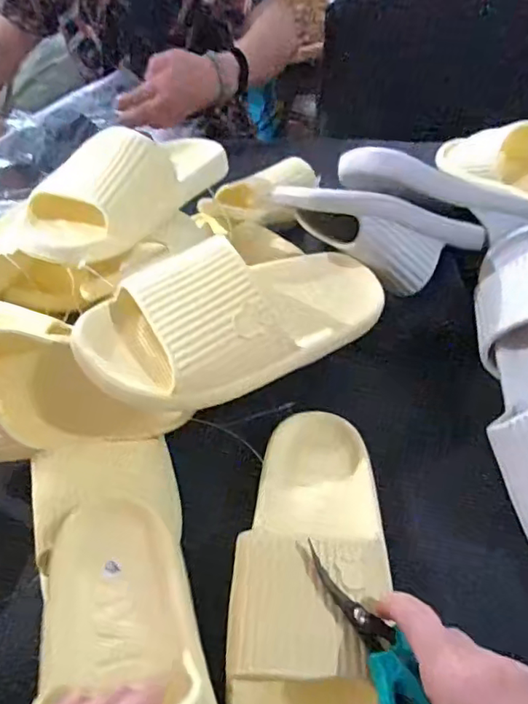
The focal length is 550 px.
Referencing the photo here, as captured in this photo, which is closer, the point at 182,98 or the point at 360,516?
the point at 360,516

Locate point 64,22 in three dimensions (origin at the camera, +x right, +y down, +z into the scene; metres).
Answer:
(-0.404, -0.655, 1.173)

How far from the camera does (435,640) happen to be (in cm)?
27.4

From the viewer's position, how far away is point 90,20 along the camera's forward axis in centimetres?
116.5

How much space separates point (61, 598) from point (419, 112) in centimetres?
128.8

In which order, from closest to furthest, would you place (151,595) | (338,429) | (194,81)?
(151,595) → (338,429) → (194,81)

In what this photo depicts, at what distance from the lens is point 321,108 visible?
1309 mm

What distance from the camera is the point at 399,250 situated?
517mm

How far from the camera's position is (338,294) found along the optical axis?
0.491 metres

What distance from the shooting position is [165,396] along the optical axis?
38.0 cm

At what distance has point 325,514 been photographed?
15.45 inches

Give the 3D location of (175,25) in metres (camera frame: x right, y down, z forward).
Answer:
(-0.173, -0.617, 1.124)

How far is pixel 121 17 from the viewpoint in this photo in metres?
1.146

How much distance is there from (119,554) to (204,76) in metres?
0.785

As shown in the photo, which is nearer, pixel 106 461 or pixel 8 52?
pixel 106 461

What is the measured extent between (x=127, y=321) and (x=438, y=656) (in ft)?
0.985

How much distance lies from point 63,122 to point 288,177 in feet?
1.388

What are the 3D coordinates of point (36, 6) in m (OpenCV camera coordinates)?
(-0.457, -0.685, 1.167)

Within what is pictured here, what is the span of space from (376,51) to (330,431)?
1074 mm

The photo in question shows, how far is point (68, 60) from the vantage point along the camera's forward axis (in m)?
1.204

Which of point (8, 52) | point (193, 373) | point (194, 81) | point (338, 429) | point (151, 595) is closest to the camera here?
point (151, 595)

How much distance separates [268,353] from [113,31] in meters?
1.021

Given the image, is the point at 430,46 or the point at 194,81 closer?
the point at 194,81
